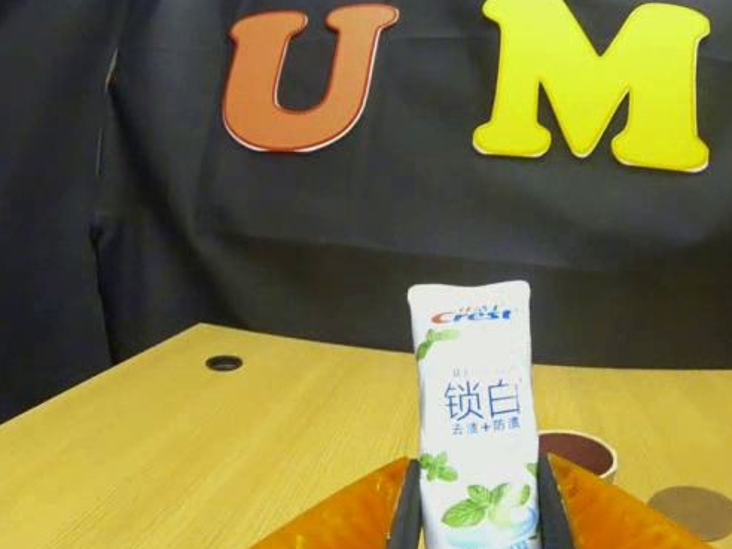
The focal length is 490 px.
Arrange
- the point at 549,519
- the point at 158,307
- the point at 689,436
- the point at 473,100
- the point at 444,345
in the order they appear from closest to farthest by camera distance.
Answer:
the point at 549,519 → the point at 444,345 → the point at 689,436 → the point at 473,100 → the point at 158,307

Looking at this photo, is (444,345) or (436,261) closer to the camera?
(444,345)

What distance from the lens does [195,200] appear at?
78.1cm

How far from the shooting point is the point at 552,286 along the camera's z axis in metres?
0.645

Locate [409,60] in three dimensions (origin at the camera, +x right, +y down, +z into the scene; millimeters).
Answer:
(47, -347, 618)

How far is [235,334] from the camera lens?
2.608 feet

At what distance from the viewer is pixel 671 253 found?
1.894ft

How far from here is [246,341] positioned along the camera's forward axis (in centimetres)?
76.9

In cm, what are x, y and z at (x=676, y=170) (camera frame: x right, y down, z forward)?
(42.5, -17.0, 54.7)

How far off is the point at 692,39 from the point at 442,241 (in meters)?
0.509

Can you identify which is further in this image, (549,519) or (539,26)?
(539,26)

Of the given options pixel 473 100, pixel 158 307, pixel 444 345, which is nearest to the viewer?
pixel 444 345

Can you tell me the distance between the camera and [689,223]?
22.03 inches

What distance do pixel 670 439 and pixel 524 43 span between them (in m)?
0.623

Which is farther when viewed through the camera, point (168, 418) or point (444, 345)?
point (168, 418)

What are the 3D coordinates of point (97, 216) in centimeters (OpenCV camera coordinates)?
(-53.7, -12.2, 82.3)

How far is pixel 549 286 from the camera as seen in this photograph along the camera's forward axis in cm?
64.6

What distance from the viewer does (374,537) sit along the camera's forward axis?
0.315 ft

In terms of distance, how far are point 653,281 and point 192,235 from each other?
2.484 ft

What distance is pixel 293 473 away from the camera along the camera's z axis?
0.445 metres

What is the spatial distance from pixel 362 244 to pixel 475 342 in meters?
0.586

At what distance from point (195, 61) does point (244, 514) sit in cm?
75.7

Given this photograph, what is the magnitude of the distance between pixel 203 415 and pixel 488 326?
509mm
